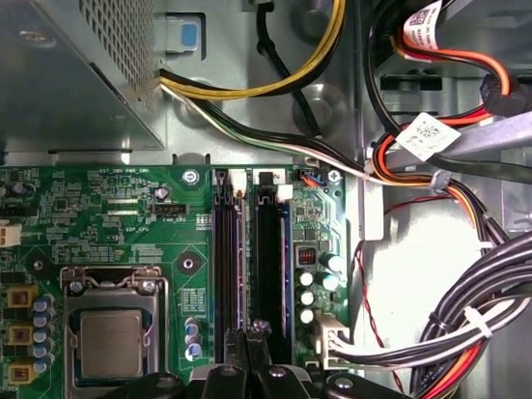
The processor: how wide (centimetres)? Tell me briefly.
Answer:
Roughly 3.0 cm.
